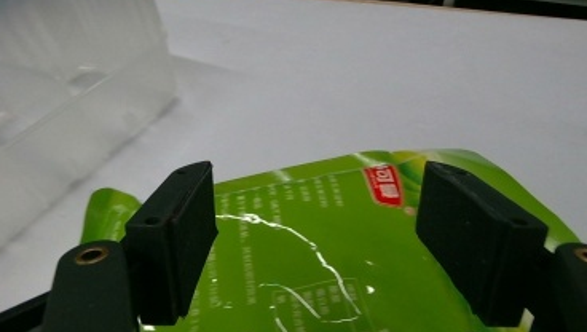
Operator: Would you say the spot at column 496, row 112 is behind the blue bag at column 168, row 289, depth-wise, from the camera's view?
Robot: I'd need a view that shows the blue bag, and this one doesn't.
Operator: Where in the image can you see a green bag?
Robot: column 308, row 268
